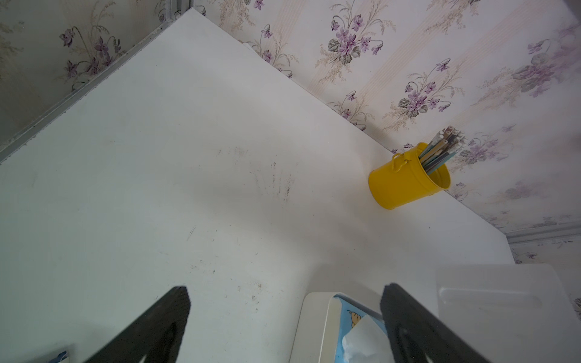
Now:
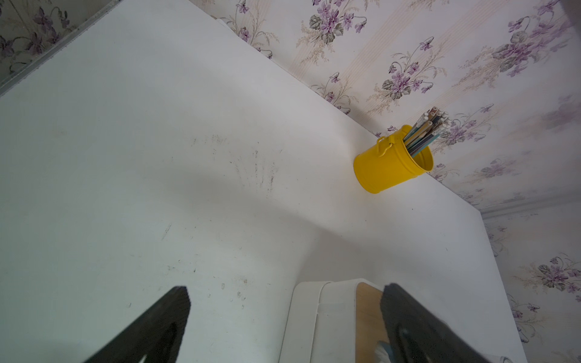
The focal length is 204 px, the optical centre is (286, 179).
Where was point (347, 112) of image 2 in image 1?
[363, 128]
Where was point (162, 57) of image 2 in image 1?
[195, 77]
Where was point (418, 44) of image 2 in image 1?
[435, 65]
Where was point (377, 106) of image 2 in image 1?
[393, 123]
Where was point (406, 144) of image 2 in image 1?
[421, 161]
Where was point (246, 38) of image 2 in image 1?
[269, 59]
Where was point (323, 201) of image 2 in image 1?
[337, 214]
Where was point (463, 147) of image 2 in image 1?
[485, 167]
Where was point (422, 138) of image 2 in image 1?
[438, 155]
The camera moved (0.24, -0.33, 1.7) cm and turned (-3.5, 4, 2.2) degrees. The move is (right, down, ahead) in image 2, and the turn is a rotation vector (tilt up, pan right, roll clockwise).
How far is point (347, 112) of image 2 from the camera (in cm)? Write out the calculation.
In image 1: (363, 128)
Lens distortion: small
Without the rotation = (363, 128) rotated by (3.5, -4, -2.2) degrees = (346, 113)
Parallax in x = 346 - 347 = -1 px, too small to triangulate
Depth ≈ 54.7 cm
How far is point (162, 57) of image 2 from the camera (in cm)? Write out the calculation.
In image 1: (195, 77)
Lens distortion: small, but non-square pixels can throw off triangulation
Depth ≈ 31.1 cm
